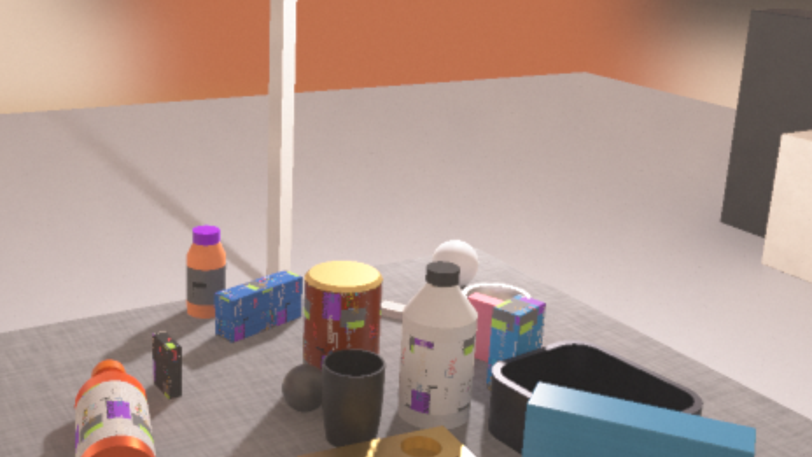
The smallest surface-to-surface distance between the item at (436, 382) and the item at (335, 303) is 4cm.
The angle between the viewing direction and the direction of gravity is 71 degrees.
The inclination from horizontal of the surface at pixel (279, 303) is 90 degrees.
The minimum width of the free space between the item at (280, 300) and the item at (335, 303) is 9cm.
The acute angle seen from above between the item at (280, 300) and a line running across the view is 49 degrees.
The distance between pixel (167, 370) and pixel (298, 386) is 12cm.
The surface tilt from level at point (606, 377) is 90 degrees.
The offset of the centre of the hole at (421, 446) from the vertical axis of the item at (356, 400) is 7cm.
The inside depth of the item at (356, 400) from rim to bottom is 6cm.
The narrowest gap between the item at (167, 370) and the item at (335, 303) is 12cm.
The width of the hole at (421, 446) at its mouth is 3cm.
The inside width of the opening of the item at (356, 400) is 5cm.
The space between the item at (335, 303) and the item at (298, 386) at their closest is 1cm.
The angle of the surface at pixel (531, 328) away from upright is 0 degrees.
